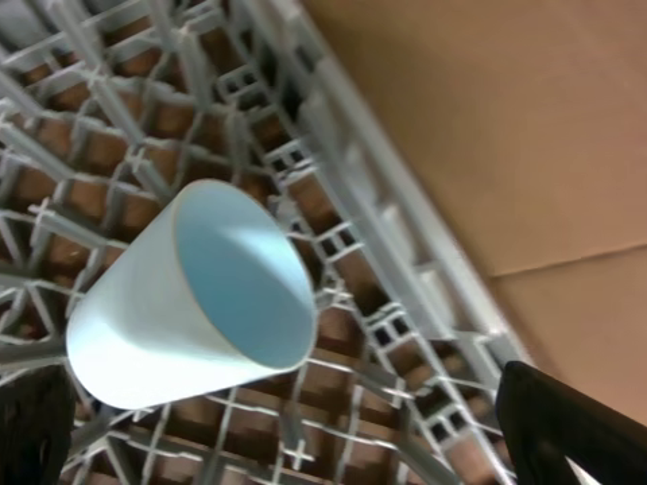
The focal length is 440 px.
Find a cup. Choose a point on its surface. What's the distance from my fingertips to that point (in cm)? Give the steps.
Where the fingertips would meet: at (274, 400), depth ≈ 9.5 cm
Cup: at (193, 318), depth ≈ 13.1 cm
Ahead = object depth - fingertip depth = 13.1 - 9.5 = 3.6 cm
Right of the fingertips ≈ -2.4 cm
Down from the fingertips ≈ -1.1 cm
Total distance = sqrt(ahead^2 + right^2 + down^2) = sqrt(3.6^2 + (-2.4)^2 + (-1.1)^2) = 4.5 cm
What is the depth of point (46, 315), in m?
0.276
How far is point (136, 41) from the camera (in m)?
0.301
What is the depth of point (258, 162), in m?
0.300
